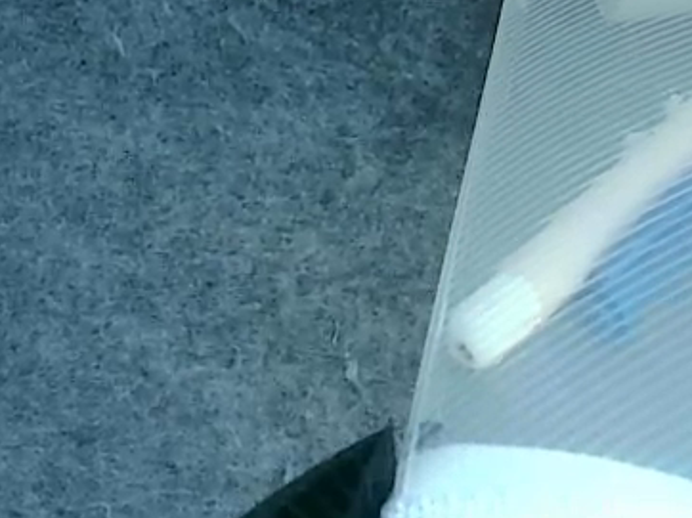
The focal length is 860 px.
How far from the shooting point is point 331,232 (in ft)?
0.810

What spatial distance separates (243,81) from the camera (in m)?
0.251

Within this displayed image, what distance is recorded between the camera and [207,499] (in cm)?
24.9

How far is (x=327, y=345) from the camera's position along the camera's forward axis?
24.6 centimetres

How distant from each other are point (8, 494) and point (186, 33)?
0.141 metres

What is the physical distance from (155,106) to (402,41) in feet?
0.234

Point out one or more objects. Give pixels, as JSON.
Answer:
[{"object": "white pen", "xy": [637, 188]}]

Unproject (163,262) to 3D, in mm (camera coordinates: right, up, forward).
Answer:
(-51, -1, 252)

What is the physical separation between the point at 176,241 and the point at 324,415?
64mm

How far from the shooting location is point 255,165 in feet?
0.819

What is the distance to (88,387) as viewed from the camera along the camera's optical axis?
25.3 centimetres

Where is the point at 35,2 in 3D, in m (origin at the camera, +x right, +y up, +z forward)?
(-0.086, 0.071, 0.257)

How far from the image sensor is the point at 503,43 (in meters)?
0.240

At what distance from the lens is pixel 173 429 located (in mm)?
250

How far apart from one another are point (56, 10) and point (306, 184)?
8.4 centimetres
